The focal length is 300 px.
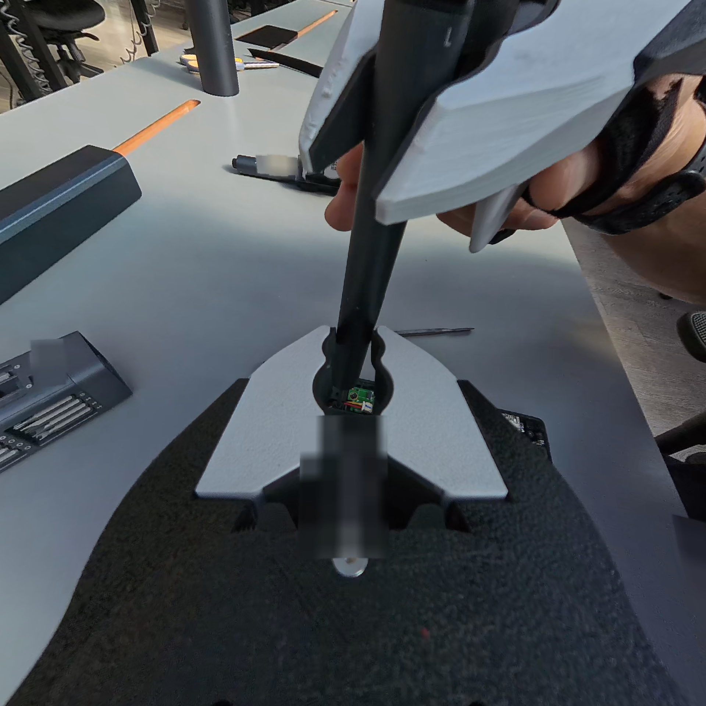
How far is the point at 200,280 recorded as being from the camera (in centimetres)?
26.9

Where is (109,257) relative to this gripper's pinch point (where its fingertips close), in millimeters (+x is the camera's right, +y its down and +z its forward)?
(-220, -76, 125)

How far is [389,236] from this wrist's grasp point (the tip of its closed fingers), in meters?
0.06

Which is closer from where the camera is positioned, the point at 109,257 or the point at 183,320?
the point at 183,320

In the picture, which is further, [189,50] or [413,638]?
[189,50]

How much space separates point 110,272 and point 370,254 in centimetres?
27.7

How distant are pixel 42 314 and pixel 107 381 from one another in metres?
0.11

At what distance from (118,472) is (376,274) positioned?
19.2 cm

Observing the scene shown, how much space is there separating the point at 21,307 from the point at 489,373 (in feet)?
1.24

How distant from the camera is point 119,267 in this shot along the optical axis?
0.865 ft

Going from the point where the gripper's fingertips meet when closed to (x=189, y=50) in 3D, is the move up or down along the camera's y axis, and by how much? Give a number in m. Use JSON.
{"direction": "up", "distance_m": 0.624}

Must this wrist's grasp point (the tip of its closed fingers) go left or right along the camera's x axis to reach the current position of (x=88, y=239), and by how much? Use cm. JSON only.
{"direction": "left", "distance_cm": 24.7}

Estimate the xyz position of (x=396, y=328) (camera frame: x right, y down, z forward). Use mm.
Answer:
(40, -22, 269)

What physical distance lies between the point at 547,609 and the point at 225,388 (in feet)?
0.69

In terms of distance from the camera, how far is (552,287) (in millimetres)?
336

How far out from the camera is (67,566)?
149mm

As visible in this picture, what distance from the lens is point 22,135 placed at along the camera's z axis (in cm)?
35.9

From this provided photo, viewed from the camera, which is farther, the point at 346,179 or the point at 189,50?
the point at 189,50

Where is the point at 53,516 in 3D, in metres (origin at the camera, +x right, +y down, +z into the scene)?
(-0.161, 0.088, 0.160)

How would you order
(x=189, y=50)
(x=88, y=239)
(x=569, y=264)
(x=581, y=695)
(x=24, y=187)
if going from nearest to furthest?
(x=581, y=695) → (x=24, y=187) → (x=88, y=239) → (x=569, y=264) → (x=189, y=50)

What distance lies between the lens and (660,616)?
0.17 meters

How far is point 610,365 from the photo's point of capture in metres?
0.28

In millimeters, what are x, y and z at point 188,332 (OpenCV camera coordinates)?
(-131, -16, 236)

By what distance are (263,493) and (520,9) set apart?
0.16 m

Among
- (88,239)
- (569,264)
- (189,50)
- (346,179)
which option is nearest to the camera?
(346,179)

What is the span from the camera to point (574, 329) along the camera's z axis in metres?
0.30

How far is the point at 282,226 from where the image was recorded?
33.1 centimetres
